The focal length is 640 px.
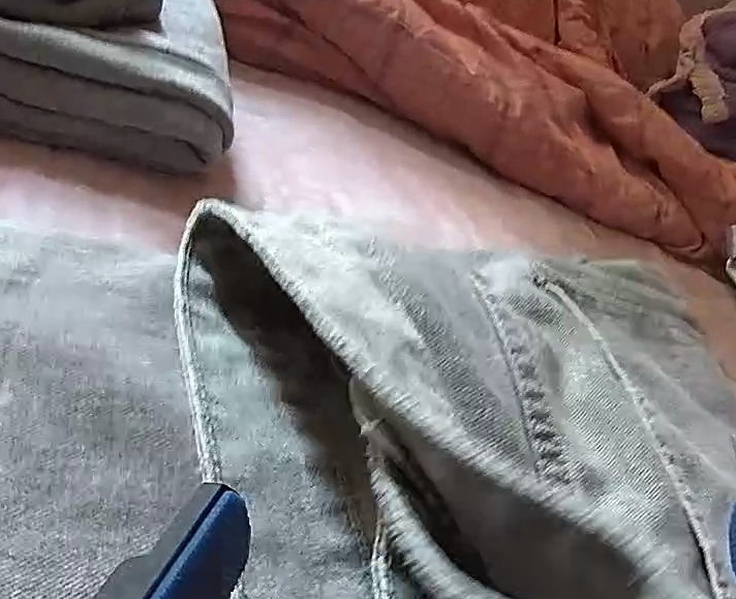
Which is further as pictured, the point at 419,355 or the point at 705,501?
the point at 705,501

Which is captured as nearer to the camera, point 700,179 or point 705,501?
point 705,501

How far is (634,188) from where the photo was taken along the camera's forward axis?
609 mm

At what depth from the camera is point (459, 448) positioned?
0.473 feet

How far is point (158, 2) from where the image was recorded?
317 mm

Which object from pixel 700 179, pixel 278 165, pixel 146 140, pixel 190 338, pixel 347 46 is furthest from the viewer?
pixel 700 179

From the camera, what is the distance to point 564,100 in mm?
600

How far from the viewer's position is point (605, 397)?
208 mm

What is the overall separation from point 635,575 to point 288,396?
112 millimetres

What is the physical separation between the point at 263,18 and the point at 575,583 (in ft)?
1.531

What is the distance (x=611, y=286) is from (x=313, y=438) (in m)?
0.183

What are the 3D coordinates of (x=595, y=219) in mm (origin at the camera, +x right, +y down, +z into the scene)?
(222, -80, 592)

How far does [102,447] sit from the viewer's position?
0.151 metres

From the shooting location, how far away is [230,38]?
469 mm

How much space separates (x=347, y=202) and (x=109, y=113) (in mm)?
151

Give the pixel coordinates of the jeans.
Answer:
[487,430]

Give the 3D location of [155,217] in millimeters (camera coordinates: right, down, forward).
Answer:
(-95, -36, 269)

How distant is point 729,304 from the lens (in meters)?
0.597
